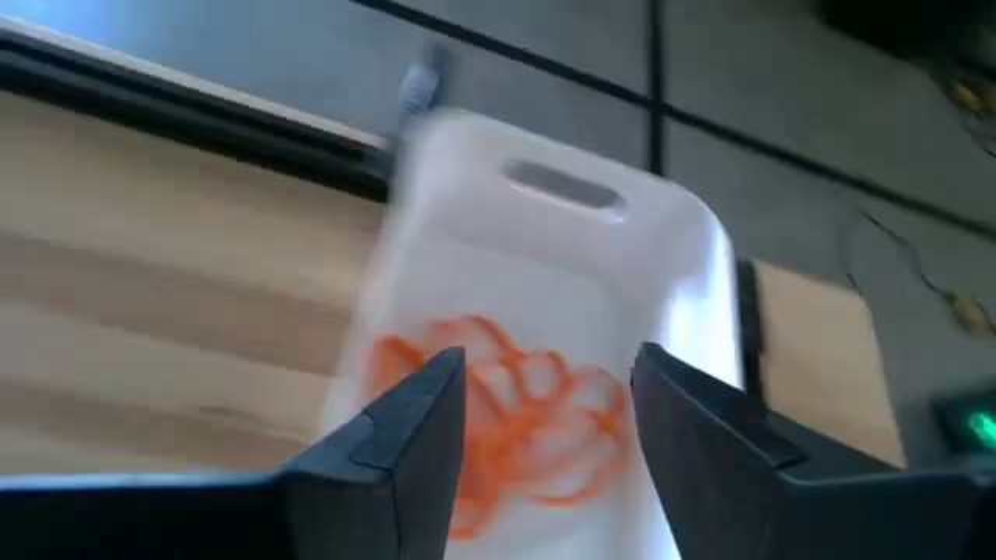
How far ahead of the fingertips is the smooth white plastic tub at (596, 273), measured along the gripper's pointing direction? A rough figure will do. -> 6 in
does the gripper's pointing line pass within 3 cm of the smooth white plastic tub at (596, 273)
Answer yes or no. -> no
